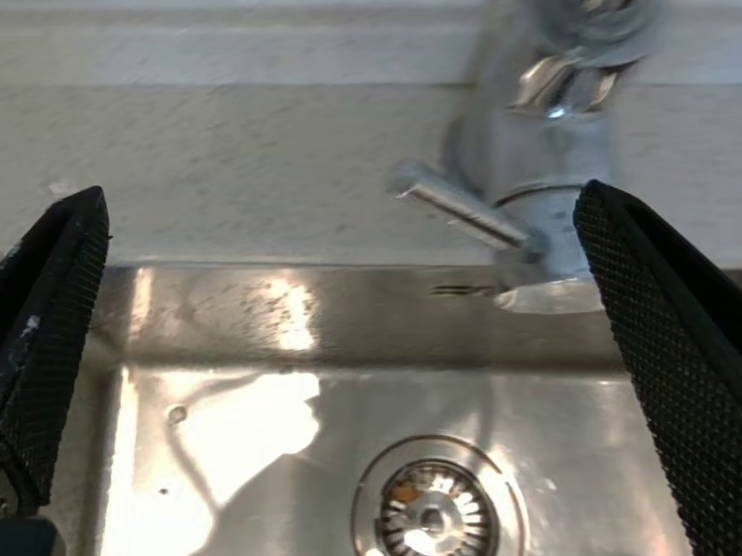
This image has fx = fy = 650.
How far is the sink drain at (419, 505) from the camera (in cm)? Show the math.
Actual size ≈ 12.1 cm
Edges: (354, 505), (518, 505)
Apparent size = 518 - 354 = 164 px
Depth = focal length * actual size / apparent size = 650 * 12.1 / 164 = 48.0 cm
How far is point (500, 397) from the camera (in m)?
0.495
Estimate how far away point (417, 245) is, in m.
0.320
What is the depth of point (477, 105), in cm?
27.3
